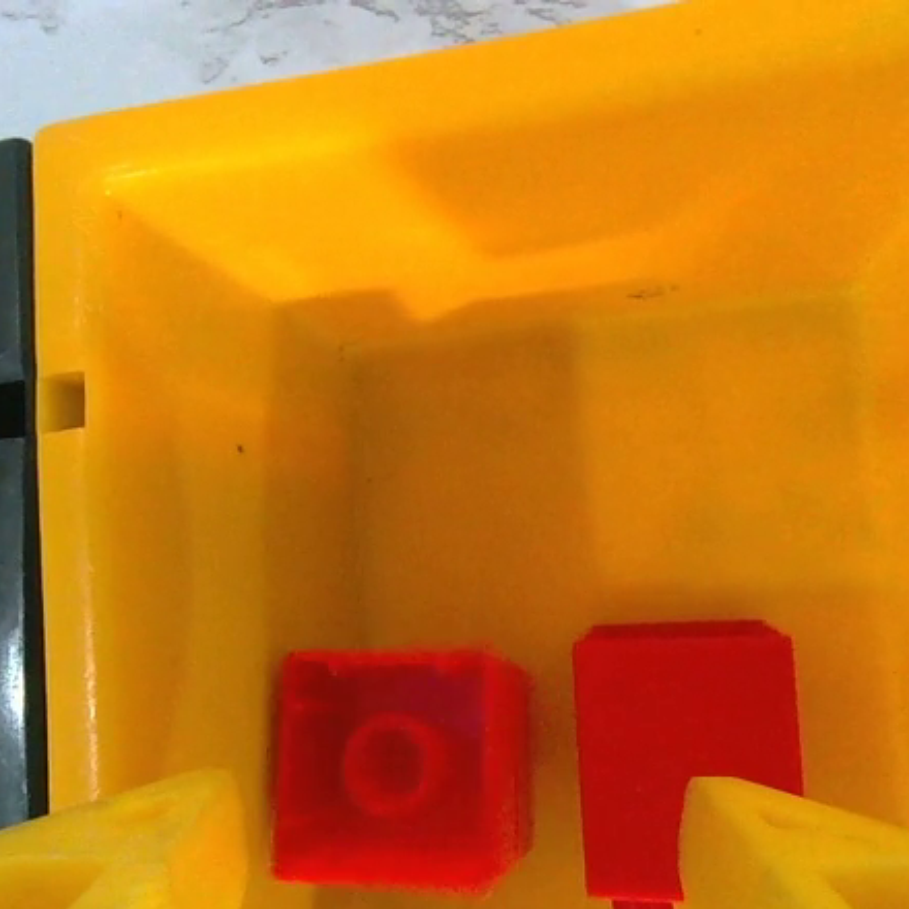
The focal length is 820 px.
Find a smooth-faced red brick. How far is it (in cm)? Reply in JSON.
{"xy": [686, 755], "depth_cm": 11.7}
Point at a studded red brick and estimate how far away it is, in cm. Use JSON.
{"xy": [401, 771], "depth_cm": 11.7}
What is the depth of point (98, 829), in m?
0.07
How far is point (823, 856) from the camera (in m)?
0.07
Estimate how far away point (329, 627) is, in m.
0.15
